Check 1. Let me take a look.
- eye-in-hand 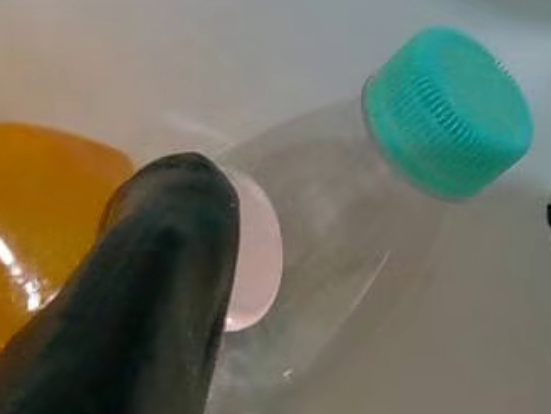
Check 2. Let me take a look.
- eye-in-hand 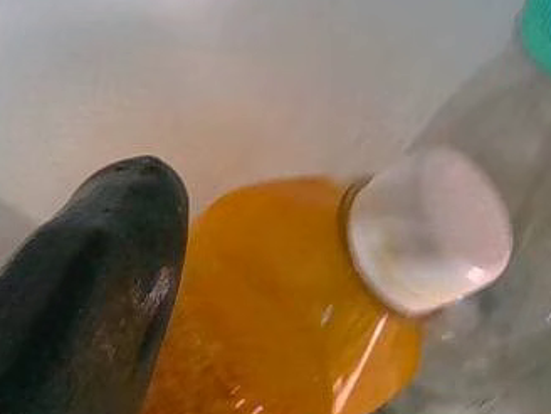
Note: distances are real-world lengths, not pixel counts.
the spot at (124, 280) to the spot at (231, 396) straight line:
6.0 centimeters
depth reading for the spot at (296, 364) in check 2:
13.0 centimeters
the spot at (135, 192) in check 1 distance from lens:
8.7 centimeters
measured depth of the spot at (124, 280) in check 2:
7.6 centimeters
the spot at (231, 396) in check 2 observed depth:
12.9 centimeters
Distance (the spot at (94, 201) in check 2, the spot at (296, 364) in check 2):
6.0 centimeters
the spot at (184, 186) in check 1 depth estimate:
8.9 centimeters
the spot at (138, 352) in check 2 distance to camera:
8.2 centimeters
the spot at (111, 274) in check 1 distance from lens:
6.9 centimeters
